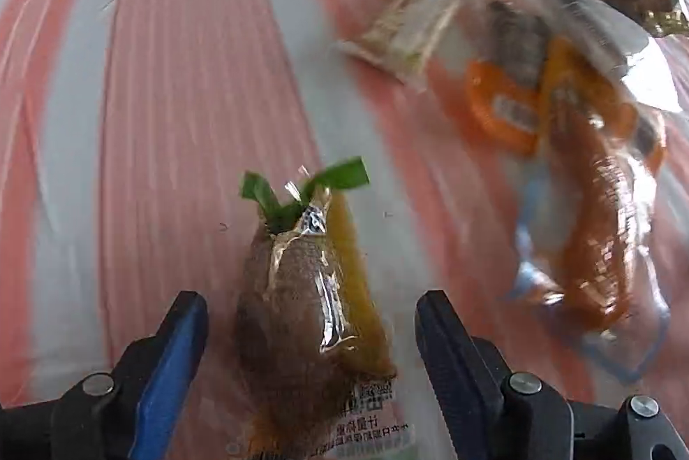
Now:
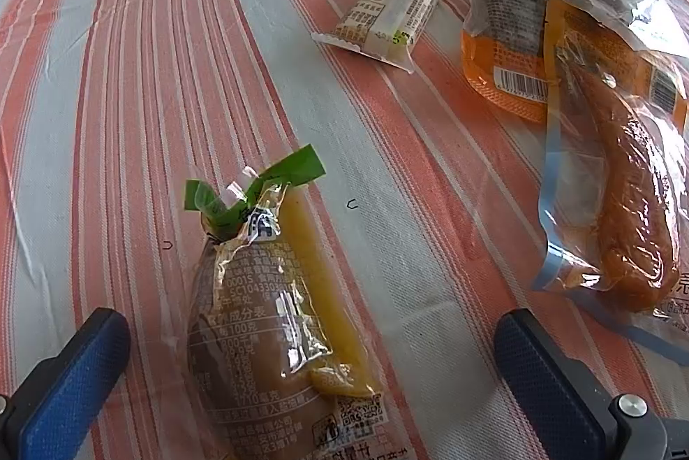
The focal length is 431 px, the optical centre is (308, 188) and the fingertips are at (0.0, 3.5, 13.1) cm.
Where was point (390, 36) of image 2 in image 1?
[406, 53]
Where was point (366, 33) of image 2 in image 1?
[386, 48]
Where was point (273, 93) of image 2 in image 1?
[296, 92]
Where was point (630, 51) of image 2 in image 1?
[620, 99]
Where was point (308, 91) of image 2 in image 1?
[327, 94]
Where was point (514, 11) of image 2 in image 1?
[520, 43]
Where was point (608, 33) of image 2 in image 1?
[603, 80]
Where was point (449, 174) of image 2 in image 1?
[445, 190]
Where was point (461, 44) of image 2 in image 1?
[468, 69]
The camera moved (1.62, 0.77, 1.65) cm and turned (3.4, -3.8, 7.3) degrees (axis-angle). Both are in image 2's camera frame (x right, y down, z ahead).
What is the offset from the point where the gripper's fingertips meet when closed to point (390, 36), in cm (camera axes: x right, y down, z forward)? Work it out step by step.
Match in image 1: (406, 53)
Lens distortion: small
Corrected for the turn = (406, 53) rotated by (-3.4, 3.8, -7.3) degrees = (418, 66)
Shift in y = 66 - 36 = 30 px
Pixels from centre = 66 - 188 = -122 px
Depth = (focal length * move down - pixels from centre * move ahead) / shift = (431 * 0.77 - (-122) * 1.65) / 30 = (331.87 - (-201.3)) / 30 = 533.17 / 30 = 17.8 cm
Right of the camera: about 3.6 cm
Down from the camera: about -6.7 cm
Offset = (right, down, depth) - fingertips = (3.6, -6.7, 17.8) - (0.0, 3.5, 13.1) = (3.6, -10.2, 4.7) cm
Between the fingers? no
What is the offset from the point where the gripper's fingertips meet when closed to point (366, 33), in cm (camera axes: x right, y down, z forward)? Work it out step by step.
Match in image 1: (386, 48)
Lens distortion: small
Corrected for the turn = (386, 48) rotated by (-3.4, 3.8, -7.3) degrees = (397, 64)
Shift in x = 397 - 366 = 31 px
Pixels from centre = 397 - 308 = 89 px
Depth = (focal length * move right - pixels from centre * move ahead) / shift = (431 * 1.62 - 89 * 1.65) / 31 = (698.22 - 146.85) / 31 = 551.37 / 31 = 17.8 cm
Right of the camera: about 2.5 cm
Down from the camera: about -6.7 cm
Offset = (right, down, depth) - fingertips = (2.5, -6.7, 17.8) - (0.0, 3.5, 13.1) = (2.5, -10.2, 4.7) cm
Between the fingers? no
